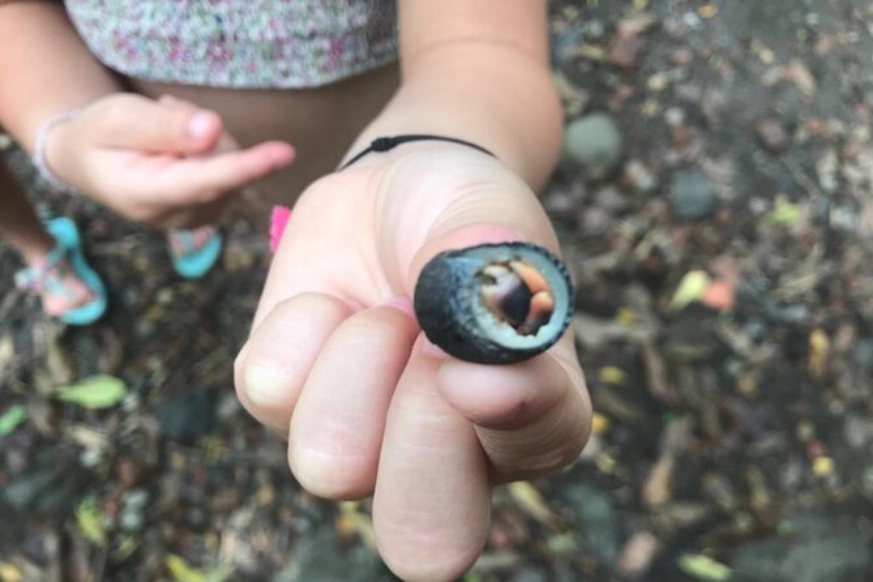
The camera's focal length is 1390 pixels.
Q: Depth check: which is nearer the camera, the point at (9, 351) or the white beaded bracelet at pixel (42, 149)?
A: The white beaded bracelet at pixel (42, 149) sits closer.
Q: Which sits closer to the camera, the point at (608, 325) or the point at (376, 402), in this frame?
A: That would be the point at (376, 402).
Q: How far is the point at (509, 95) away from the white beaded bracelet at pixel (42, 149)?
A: 25.2 cm or so.
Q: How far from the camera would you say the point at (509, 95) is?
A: It's roughly 66.3 cm from the lens.
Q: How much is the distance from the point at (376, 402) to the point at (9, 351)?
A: Looks like 42.9 cm.
